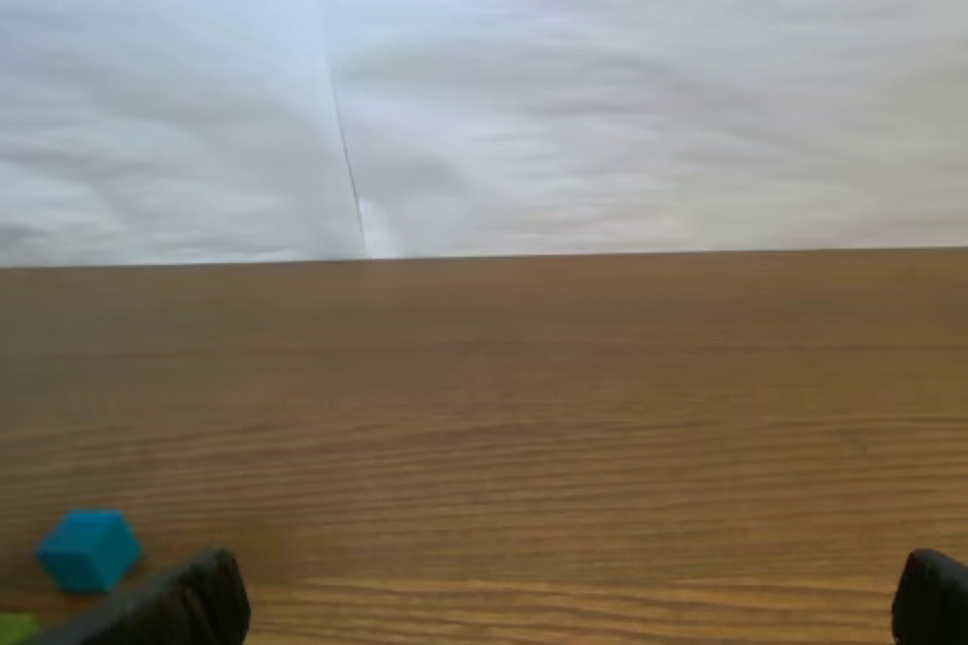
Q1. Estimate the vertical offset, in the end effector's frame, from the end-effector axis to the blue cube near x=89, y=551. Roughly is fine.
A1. down by 14 centimetres

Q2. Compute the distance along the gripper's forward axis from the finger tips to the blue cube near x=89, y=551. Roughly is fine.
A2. 16 centimetres

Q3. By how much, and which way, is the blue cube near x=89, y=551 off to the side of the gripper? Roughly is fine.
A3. left by 22 centimetres

